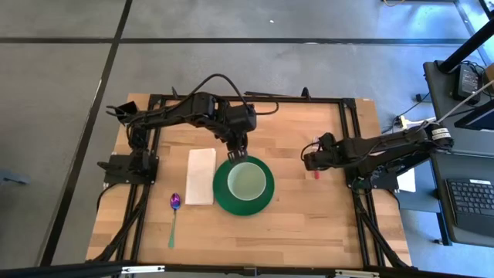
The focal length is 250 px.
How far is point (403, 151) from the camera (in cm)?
79.8
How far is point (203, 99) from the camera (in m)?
0.571
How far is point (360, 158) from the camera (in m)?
0.741
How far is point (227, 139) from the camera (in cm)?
70.3
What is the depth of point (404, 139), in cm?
69.1
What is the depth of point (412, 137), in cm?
68.4
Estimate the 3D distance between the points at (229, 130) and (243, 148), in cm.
6.9
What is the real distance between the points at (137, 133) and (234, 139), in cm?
26.2
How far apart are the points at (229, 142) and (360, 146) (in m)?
0.390
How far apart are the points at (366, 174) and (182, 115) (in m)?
0.708
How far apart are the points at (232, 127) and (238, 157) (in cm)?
11.0
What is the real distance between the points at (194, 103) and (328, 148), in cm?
52.9
